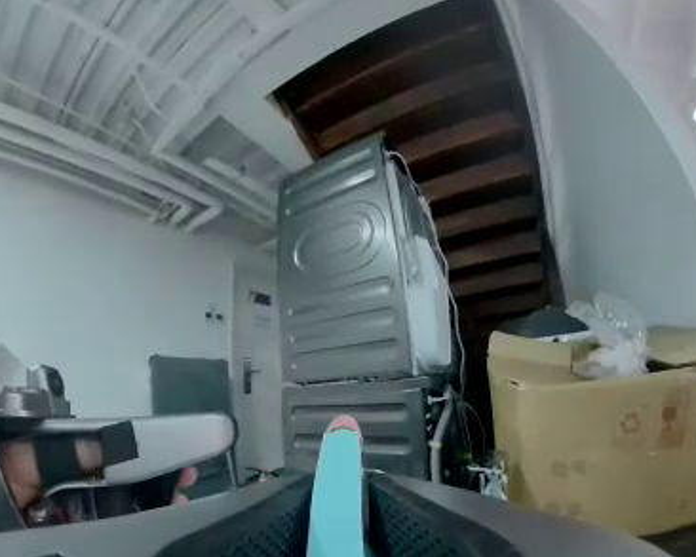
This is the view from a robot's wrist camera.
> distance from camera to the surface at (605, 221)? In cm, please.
The surface at (605, 221) sits 166.4 cm from the camera.
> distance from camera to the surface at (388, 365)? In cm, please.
The surface at (388, 365) sits 127.2 cm from the camera.
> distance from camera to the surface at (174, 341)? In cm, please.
The surface at (174, 341) sits 302.2 cm from the camera.
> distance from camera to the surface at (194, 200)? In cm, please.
The surface at (194, 200) sits 320.8 cm from the camera.
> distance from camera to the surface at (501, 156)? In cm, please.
The surface at (501, 156) sits 264.0 cm from the camera.
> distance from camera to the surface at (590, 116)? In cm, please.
The surface at (590, 116) sits 147.0 cm from the camera.
